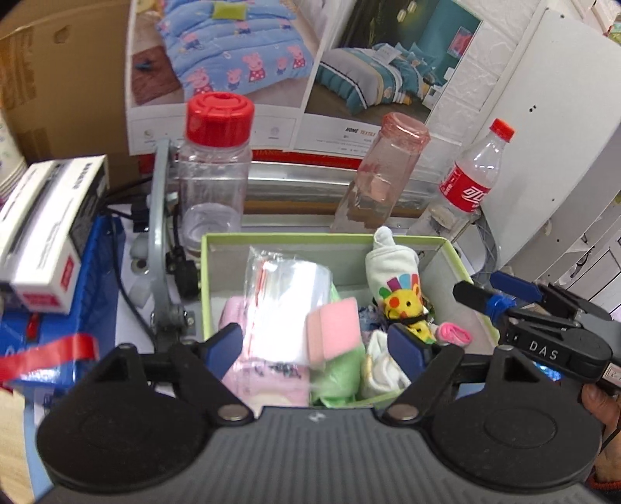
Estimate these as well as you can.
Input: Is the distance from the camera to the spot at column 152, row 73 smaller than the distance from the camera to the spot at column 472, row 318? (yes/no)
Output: yes
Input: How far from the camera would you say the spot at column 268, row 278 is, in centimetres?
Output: Estimated at 24.2 cm.
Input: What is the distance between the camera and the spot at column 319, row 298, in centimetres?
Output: 24.6 cm or so.
